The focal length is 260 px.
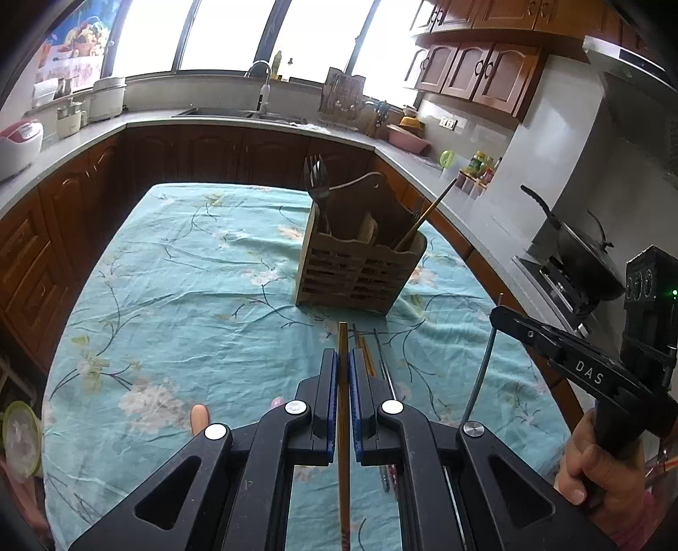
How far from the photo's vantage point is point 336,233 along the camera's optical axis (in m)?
0.371

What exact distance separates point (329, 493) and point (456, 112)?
2169 millimetres

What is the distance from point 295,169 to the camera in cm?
141.7

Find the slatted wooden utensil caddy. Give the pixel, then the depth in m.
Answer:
[356, 271], 0.364 m

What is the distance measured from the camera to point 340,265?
1.156 ft

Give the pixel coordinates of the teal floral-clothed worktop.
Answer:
(191, 276)

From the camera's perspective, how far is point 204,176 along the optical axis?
4.252 ft

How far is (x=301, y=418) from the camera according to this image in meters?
0.074

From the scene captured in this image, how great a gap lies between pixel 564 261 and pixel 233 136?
5.318ft

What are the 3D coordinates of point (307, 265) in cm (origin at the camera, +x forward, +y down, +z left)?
(34.8, -3.4, 4.3)

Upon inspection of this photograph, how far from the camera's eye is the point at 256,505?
0.041 m

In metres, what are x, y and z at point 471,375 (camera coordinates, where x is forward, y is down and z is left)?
(0.385, 0.141, -0.219)

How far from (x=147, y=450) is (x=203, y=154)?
1.499 metres

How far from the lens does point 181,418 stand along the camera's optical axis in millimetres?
221

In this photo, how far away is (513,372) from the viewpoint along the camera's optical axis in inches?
15.13

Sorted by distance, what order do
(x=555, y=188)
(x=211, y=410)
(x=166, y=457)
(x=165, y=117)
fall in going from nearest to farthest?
(x=166, y=457) → (x=211, y=410) → (x=555, y=188) → (x=165, y=117)

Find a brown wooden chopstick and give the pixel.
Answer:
(343, 424)

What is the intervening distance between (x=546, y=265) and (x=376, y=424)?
3.143 feet

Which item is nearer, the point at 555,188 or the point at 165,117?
the point at 555,188

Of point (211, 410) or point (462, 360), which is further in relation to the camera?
point (462, 360)
